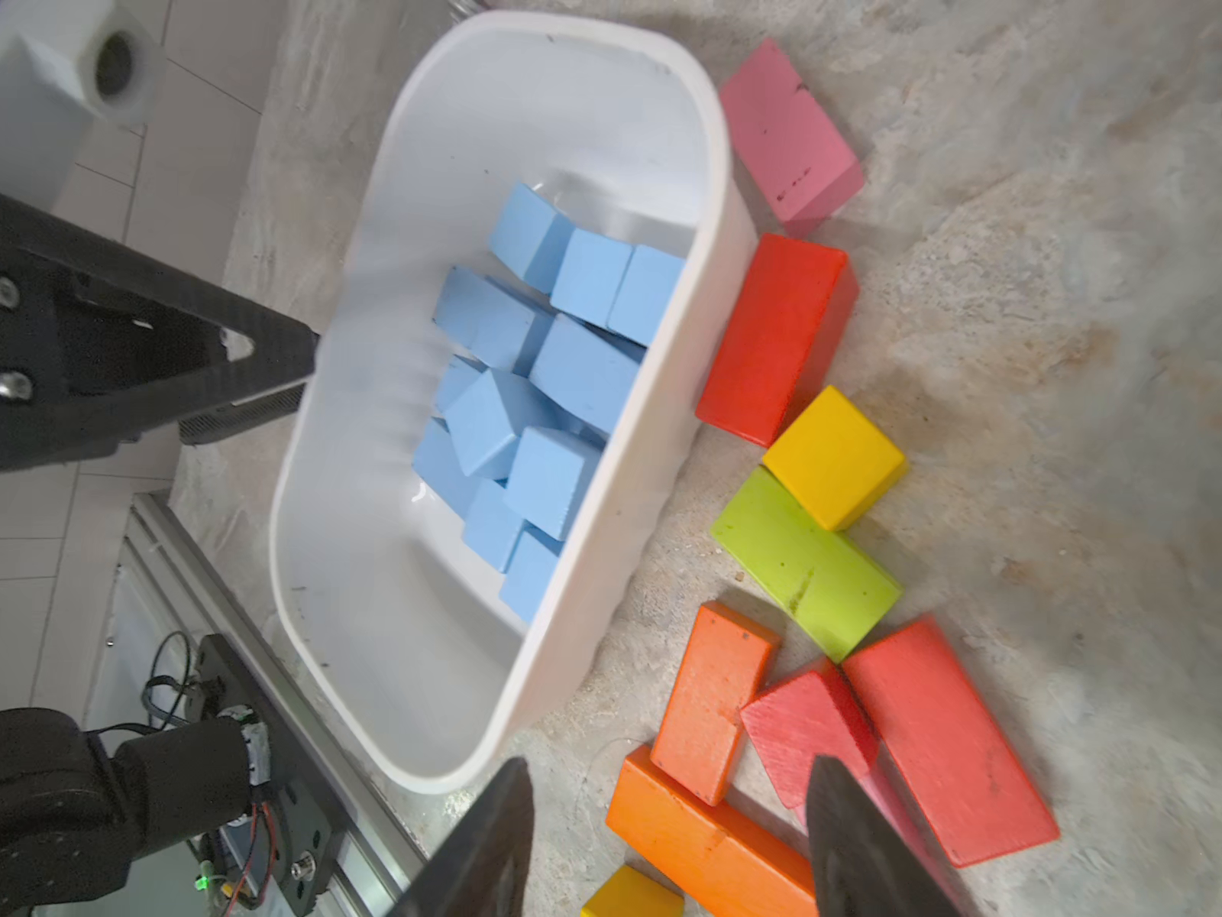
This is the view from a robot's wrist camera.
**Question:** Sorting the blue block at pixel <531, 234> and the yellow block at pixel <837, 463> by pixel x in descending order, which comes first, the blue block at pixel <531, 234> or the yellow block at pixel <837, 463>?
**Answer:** the yellow block

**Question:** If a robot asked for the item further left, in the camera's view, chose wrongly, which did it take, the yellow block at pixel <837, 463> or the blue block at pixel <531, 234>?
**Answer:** the yellow block

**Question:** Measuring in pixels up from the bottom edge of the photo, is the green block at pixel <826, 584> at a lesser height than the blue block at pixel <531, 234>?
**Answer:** yes

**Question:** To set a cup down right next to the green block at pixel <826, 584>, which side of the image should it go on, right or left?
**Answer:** right

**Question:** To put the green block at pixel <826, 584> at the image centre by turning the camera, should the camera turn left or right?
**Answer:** right

